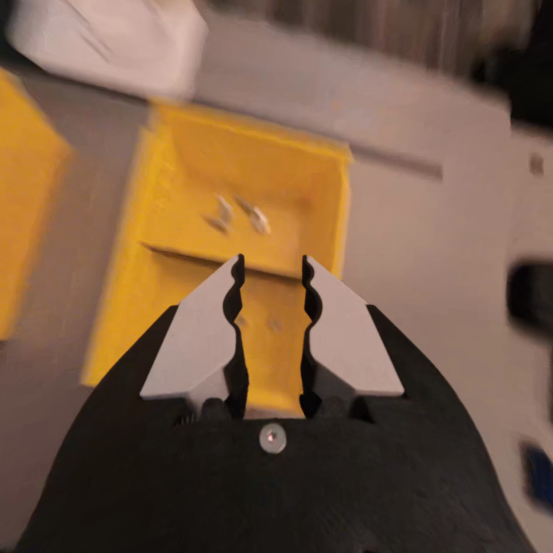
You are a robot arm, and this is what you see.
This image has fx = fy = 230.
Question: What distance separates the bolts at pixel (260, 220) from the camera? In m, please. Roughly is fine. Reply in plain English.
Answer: Approximately 0.34 meters.

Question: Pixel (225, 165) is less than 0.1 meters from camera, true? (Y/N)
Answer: N

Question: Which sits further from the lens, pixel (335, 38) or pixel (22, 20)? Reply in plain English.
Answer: Pixel (335, 38), I'd say.

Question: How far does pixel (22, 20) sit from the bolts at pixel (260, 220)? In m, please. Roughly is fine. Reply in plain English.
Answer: Approximately 0.45 meters.

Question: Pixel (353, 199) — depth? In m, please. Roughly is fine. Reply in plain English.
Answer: Looks like 0.37 meters.

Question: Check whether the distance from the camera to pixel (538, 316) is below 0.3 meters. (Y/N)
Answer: N

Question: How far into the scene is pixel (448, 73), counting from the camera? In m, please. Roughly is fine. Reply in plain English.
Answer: About 1.29 meters from the camera.

